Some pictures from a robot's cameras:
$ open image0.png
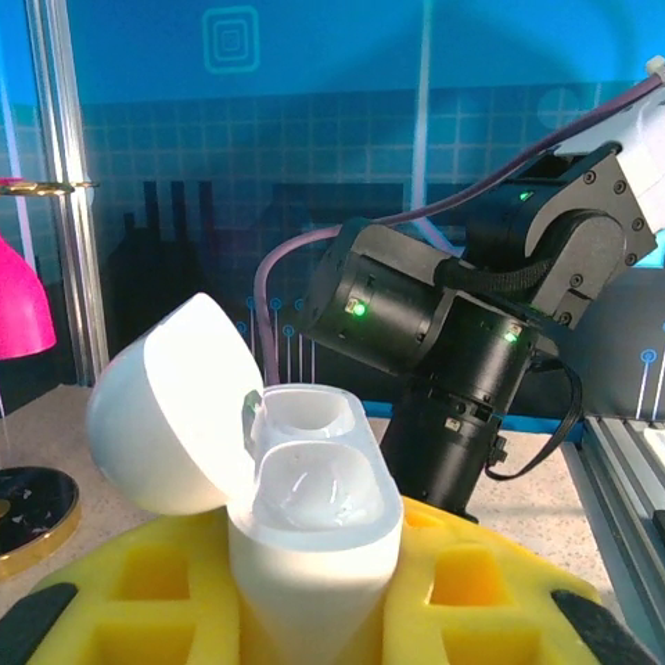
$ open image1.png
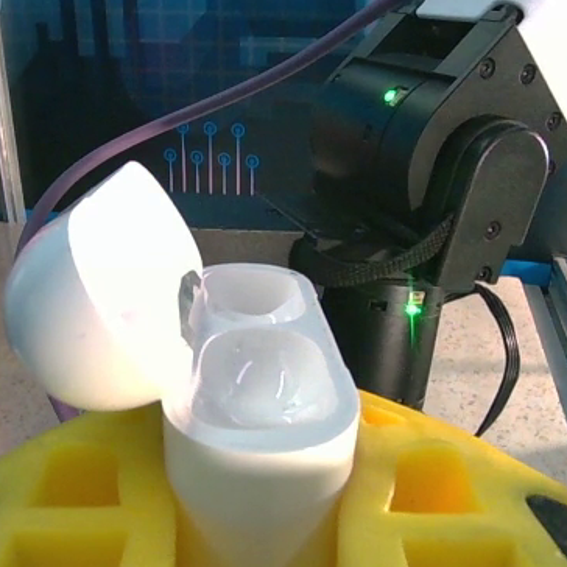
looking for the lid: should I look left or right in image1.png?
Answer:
left
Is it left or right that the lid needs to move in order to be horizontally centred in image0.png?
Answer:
right
